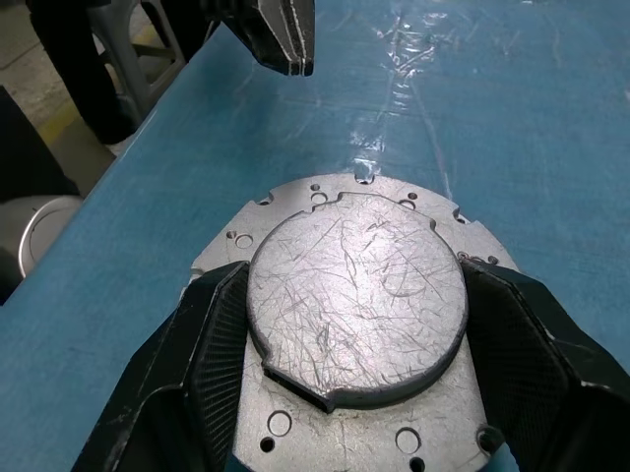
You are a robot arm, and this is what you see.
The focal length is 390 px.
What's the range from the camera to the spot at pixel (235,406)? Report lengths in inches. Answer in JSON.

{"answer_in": 3.1}

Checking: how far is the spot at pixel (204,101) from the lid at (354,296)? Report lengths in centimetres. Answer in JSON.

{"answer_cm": 18.1}

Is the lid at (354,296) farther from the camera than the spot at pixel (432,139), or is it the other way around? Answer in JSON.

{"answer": "spot at pixel (432,139)"}

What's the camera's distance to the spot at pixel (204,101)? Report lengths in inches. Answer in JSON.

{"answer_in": 8.9}

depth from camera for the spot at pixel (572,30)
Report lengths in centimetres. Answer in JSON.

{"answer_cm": 28.4}

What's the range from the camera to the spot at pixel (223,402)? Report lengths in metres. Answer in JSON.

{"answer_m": 0.072}

